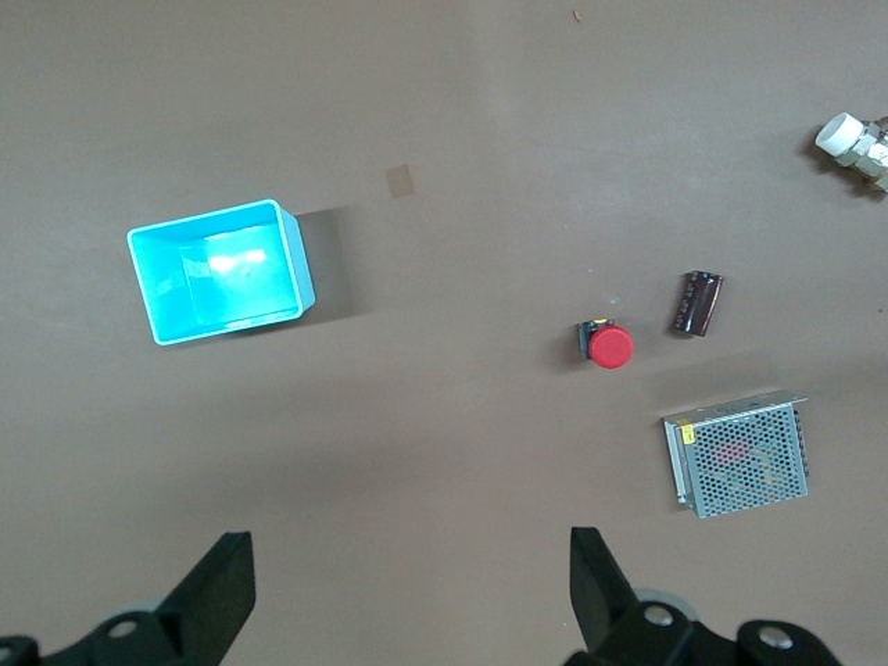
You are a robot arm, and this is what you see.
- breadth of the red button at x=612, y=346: 4 cm
